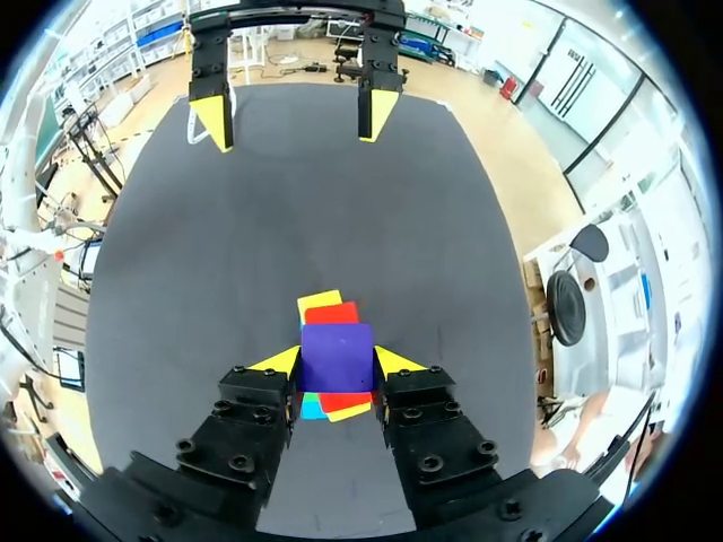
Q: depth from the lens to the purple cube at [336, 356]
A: 3.6 inches
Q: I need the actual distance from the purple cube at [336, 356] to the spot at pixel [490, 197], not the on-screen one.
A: 16.3 inches
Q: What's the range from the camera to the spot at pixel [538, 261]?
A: 47.0 inches
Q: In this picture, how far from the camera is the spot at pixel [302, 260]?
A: 10.6 inches
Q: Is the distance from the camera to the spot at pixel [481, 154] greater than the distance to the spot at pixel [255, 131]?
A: yep
